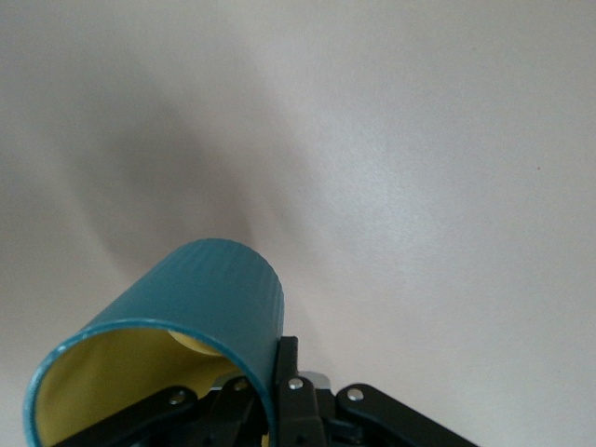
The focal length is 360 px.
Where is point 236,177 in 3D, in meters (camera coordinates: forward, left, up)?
(0.251, 0.045, 0.033)

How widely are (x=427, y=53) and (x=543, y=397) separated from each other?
0.926 feet

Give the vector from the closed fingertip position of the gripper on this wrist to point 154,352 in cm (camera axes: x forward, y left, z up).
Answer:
(2.2, 6.5, -0.6)

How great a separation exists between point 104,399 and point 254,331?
8.0 cm

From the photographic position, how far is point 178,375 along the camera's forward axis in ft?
0.601

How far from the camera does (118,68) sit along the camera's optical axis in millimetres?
235

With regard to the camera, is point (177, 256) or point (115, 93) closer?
point (177, 256)

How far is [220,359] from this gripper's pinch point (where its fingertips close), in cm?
5.0

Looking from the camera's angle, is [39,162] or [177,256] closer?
[177,256]

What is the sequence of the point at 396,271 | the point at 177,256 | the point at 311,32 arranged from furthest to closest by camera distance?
the point at 396,271, the point at 311,32, the point at 177,256

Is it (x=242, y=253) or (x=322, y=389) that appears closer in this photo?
(x=322, y=389)

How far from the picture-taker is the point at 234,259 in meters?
0.159

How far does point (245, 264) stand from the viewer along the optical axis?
16.1cm

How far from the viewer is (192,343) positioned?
0.660ft

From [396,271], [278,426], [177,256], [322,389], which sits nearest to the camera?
[278,426]

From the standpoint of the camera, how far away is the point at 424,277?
26.8cm

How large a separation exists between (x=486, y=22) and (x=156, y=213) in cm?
25.6

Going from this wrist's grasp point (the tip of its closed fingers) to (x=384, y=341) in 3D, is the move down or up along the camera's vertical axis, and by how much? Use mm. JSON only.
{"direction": "down", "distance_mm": 30}

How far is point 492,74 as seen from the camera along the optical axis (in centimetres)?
23.9

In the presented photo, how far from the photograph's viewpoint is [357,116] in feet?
0.800

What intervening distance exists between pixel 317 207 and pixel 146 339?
13.6 cm

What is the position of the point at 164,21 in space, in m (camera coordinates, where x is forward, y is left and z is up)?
(0.230, 0.088, 0.131)

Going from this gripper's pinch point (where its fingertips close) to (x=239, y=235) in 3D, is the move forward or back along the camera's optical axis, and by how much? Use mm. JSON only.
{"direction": "forward", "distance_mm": 96}

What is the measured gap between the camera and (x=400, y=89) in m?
0.241

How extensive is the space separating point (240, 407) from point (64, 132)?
0.230 m

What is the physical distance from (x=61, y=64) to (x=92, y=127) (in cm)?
4.3

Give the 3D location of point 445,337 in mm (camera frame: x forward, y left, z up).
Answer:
(278, -113, -87)
